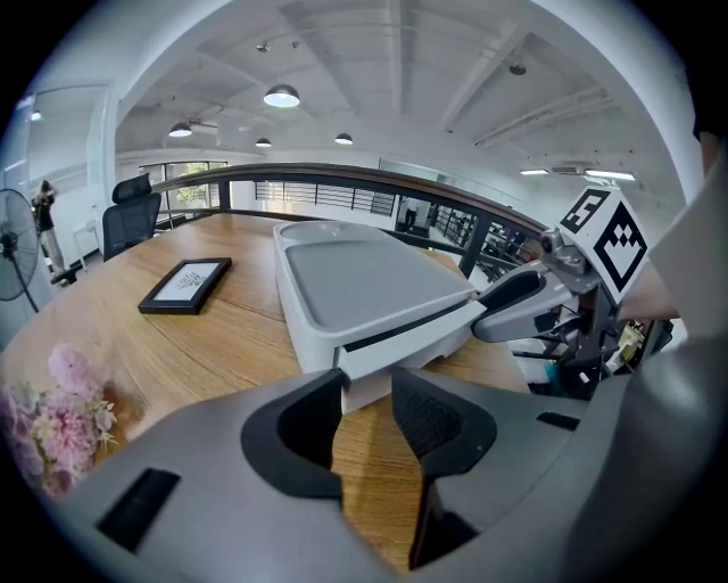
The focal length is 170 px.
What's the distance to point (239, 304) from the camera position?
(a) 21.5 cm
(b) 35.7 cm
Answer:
a
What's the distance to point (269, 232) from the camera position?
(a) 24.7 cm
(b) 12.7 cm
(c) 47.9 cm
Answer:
c
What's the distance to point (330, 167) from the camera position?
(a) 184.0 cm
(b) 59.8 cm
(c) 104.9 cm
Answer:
b
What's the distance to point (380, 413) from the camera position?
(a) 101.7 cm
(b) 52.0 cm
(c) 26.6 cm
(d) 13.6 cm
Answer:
d
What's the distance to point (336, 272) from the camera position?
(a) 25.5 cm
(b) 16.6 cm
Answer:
b
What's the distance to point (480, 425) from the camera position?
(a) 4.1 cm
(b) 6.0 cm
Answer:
a
